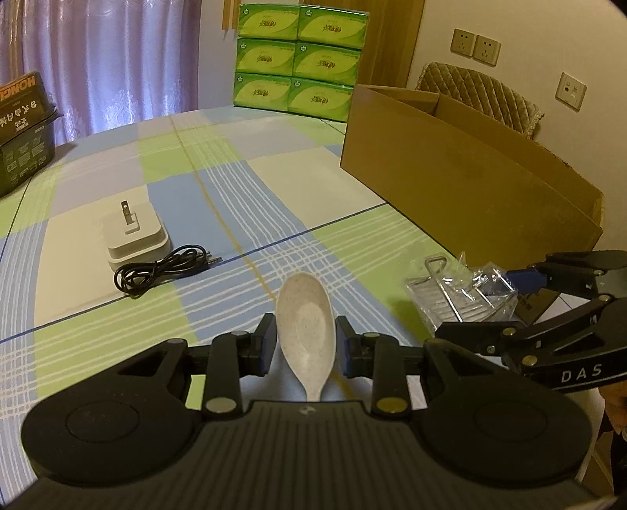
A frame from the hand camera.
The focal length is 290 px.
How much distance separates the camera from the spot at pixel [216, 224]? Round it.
11 in.
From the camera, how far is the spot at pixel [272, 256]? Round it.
10 in.
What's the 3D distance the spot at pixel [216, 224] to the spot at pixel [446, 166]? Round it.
10 in.
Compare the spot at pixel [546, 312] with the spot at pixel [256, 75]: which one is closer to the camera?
The spot at pixel [546, 312].
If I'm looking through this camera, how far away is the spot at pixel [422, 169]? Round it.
12 in.
